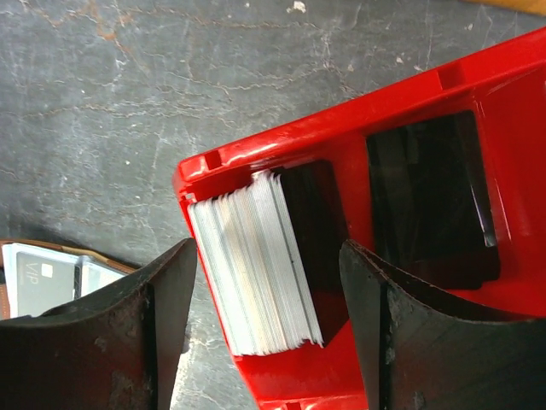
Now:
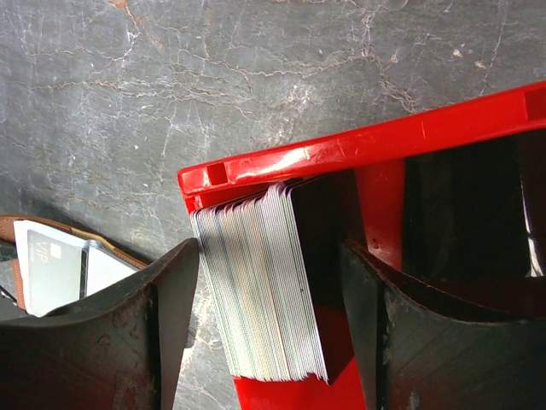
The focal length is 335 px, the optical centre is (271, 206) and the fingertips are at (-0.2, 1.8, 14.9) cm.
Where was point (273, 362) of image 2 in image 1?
[271, 335]
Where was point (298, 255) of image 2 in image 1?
[286, 233]
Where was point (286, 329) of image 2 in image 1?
[281, 302]
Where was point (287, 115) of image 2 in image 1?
[265, 121]
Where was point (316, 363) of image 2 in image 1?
[311, 329]
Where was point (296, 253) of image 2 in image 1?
[287, 231]
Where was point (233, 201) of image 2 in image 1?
[226, 191]
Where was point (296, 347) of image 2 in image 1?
[291, 318]
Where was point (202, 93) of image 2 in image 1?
[188, 108]
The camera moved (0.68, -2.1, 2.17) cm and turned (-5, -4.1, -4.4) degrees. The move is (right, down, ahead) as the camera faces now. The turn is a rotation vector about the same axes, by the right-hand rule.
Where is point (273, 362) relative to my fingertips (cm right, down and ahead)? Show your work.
Match in image 1: (271, 335)
Lens distortion: small
With the camera's turn undone = (271, 335) rotated by (5, 4.1, 4.4) degrees = (286, 303)
Parallax in y = 303 - 362 = -59 px
Pixels from centre = 303 - 206 = 97 px
Depth = (focal length · move down - pixels from centre · move ahead) / parallax = (335 · (-2.1) - 97 · 2.17) / (-59) = (-703.5 - 210.49) / (-59) = -913.99 / (-59) = 15.5 cm
Right of the camera = (x - centre x) · depth / focal length = (273 - 271) · 15.5 / 335 = 0.1 cm
Down from the camera = (y - centre y) · depth / focal length = (362 - 206) · 15.5 / 335 = 7.2 cm
From the fingertips = (right, down, depth) - fingertips = (0.1, 7.2, 15.5) - (-0.2, 1.8, 14.9) = (0.3, 5.4, 0.6) cm
Between the fingers? no
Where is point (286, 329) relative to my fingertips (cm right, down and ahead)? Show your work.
Match in image 1: (281, 302)
Lens distortion: small
With the camera's turn undone = (281, 302) rotated by (5, 4.1, 4.4) degrees = (298, 273)
Parallax in y = 273 - 329 = -56 px
Pixels from centre = 273 - 206 = 67 px
Depth = (focal length · move down - pixels from centre · move ahead) / parallax = (335 · (-2.1) - 67 · 2.17) / (-56) = (-703.5 - 145.39) / (-56) = -848.89 / (-56) = 15.2 cm
Right of the camera = (x - centre x) · depth / focal length = (286 - 271) · 15.2 / 335 = 0.7 cm
Down from the camera = (y - centre y) · depth / focal length = (329 - 206) · 15.2 / 335 = 5.6 cm
From the fingertips = (right, down, depth) - fingertips = (0.7, 5.6, 15.2) - (-0.2, 1.8, 14.9) = (0.9, 3.8, 0.3) cm
Between the fingers? no
